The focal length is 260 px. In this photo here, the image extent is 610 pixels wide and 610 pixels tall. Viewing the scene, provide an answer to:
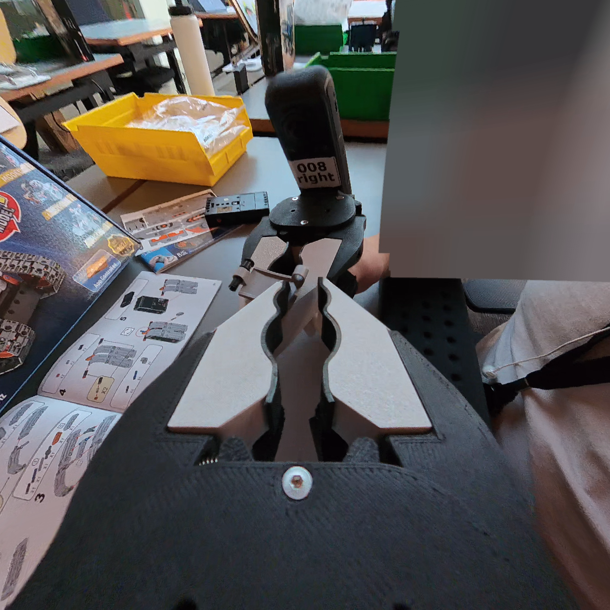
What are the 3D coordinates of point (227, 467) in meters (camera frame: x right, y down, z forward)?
(-0.016, 0.033, 0.053)

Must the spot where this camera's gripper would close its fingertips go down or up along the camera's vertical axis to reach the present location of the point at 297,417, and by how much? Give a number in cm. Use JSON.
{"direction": "down", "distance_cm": 12.1}

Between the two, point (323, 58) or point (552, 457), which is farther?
point (323, 58)

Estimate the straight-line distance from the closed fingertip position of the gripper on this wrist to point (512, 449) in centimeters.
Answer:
23.6

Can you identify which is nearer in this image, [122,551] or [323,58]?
[122,551]

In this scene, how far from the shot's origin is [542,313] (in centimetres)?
22.3

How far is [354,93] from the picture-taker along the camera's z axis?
63.9 centimetres

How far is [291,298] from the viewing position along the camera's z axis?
152 millimetres

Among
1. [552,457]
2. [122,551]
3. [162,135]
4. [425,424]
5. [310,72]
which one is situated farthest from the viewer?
[162,135]

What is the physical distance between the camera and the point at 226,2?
12.094 feet

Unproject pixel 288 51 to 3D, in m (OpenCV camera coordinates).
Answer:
(-0.067, -1.042, 1.053)

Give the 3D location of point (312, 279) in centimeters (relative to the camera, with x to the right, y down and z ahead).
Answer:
(0.4, -1.6, 16.1)

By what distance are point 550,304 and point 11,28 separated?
5.554 metres

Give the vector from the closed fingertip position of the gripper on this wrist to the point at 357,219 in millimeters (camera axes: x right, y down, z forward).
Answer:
(41, -52, 45)

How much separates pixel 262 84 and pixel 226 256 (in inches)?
36.94

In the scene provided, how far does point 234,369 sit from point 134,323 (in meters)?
0.297

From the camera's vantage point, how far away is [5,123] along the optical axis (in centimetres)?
34.6

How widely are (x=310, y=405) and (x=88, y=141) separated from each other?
2.133ft

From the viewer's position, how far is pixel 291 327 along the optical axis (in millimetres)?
149

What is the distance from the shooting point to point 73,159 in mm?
2361

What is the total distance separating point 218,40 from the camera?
358.8cm

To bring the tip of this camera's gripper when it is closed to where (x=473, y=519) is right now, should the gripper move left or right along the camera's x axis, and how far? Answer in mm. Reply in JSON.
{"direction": "right", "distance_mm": 30}

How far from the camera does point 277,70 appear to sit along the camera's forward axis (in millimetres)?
1014

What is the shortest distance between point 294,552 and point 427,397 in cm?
4.8

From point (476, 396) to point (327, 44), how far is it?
1709 millimetres

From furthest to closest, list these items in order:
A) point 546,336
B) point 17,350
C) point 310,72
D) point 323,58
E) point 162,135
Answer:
point 323,58 → point 162,135 → point 17,350 → point 546,336 → point 310,72

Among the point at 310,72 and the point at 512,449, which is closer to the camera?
the point at 310,72
